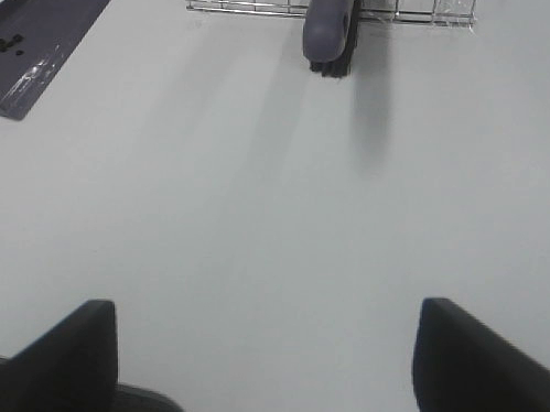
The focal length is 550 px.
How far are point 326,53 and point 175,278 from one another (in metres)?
0.185

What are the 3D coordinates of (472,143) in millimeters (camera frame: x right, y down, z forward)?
(161, -51, 454)

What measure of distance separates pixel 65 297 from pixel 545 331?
31.8 centimetres

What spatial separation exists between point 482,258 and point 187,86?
0.298m

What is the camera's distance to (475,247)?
0.394m

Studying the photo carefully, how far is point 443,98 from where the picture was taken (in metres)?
0.489

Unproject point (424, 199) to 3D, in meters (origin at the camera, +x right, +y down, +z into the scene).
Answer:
(0.114, -0.005, 0.422)

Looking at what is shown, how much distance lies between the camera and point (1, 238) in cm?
42.0

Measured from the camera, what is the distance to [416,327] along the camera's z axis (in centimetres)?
36.0

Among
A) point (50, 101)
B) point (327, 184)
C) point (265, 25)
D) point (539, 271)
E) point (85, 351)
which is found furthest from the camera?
point (265, 25)

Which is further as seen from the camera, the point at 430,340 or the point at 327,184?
the point at 327,184

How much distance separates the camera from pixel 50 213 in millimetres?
432

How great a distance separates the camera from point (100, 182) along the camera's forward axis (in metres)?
0.448

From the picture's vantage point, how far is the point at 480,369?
0.092m

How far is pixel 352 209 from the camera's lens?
41.9cm

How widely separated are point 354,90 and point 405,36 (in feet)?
0.314

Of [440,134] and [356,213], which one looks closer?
[356,213]
